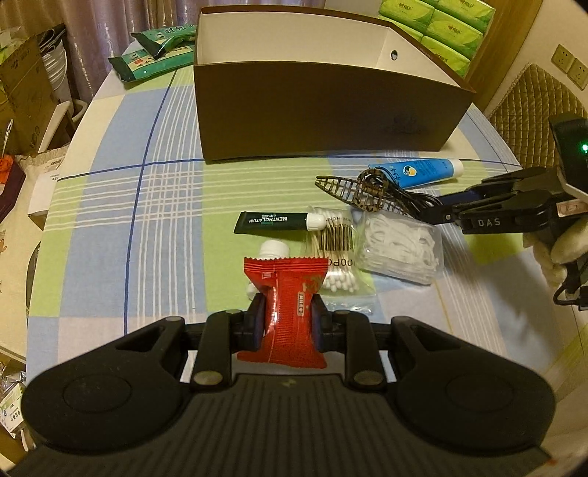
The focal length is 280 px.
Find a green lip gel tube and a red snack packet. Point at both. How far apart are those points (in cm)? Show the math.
Green lip gel tube: pixel (250, 222), depth ≈ 24.8 cm
Red snack packet: pixel (289, 282), depth ≈ 14.8 cm
Difference in the image plane ≈ 5.1 cm
Depth difference = 24.8 - 14.8 = 10.0 cm
Total distance = √(difference in the image plane² + depth difference²) = √(5.1² + 10.0²) = 11.2 cm
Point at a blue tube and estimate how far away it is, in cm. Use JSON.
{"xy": [415, 173], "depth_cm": 31.7}
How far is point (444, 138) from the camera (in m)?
0.339
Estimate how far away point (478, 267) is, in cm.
26.7
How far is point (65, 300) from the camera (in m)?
0.187
